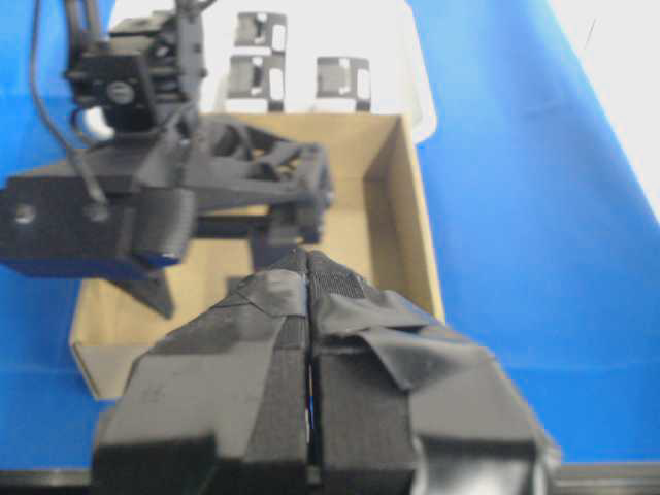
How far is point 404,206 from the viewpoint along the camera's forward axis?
48.0 cm

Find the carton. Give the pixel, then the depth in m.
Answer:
[407,206], 0.469 m

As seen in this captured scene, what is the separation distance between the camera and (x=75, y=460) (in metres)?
0.383

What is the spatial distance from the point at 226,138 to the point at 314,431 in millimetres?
311

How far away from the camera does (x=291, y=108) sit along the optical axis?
566mm

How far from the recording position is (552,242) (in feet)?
1.684

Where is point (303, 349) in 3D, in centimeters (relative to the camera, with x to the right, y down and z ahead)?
(-0.2, 1.2, 7.4)

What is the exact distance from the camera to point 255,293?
93 millimetres

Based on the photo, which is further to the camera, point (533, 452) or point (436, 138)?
point (436, 138)

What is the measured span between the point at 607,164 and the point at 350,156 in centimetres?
23.4

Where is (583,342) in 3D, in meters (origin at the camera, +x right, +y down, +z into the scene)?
(0.184, 0.069, 0.455)

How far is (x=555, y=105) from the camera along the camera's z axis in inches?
24.51

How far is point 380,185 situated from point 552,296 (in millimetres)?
159

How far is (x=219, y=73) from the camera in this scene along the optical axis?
60.1cm

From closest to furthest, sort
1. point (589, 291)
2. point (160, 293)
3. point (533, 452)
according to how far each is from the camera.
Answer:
1. point (533, 452)
2. point (160, 293)
3. point (589, 291)

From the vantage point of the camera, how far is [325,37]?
64.4cm

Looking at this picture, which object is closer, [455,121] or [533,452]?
[533,452]

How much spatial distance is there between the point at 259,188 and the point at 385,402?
0.837ft
